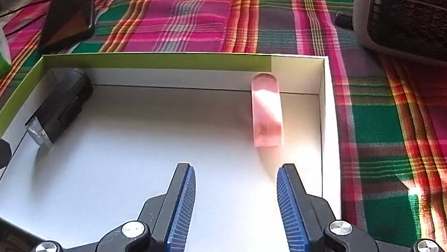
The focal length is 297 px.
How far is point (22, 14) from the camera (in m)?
0.400
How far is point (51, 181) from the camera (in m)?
0.179
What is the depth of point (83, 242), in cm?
14.8
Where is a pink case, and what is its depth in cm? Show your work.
Position in the image: (268, 108)
Edges: (252, 110), (281, 108)
Apparent span = √((281 - 252)² + (110 - 108)²) = 29 px
Real span ≈ 1.8 cm
Depth = focal length × real span / apparent span = 297 × 1.8 / 29 = 18.4 cm
